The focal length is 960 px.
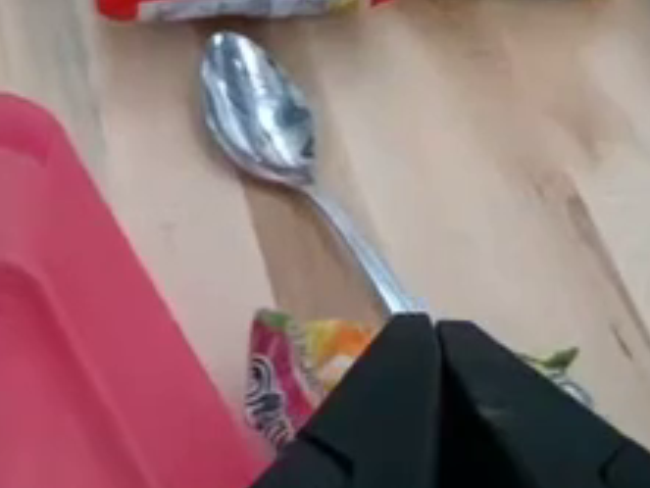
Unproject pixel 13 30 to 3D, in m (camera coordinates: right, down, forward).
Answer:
(-0.116, -0.079, 0.355)

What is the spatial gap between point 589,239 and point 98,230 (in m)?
0.194

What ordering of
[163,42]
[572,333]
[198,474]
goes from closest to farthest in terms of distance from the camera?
[198,474], [572,333], [163,42]

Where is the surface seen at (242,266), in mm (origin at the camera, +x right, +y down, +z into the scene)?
(-27, 7, 322)

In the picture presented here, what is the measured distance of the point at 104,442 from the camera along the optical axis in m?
0.281

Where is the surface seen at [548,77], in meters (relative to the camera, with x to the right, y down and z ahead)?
(0.096, -0.071, 0.406)

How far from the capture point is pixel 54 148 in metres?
0.259

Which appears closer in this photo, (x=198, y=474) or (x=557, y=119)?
(x=198, y=474)

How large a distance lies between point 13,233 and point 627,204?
0.230 meters

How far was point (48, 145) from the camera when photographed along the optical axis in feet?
0.856

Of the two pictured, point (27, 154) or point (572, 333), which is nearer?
point (27, 154)

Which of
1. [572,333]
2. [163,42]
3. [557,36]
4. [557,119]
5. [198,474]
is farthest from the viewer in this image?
[557,36]

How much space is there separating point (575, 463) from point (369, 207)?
278 mm

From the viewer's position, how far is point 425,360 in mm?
91

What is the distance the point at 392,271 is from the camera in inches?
13.13

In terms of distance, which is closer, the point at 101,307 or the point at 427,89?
the point at 101,307

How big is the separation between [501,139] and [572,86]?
5.1 cm

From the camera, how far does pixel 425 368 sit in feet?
0.290

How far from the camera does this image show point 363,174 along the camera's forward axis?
355 mm

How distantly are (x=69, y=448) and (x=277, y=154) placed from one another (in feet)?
0.392

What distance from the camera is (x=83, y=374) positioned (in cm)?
29.0

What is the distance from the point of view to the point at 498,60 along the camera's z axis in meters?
0.404

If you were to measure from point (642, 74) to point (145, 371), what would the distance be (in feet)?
0.894
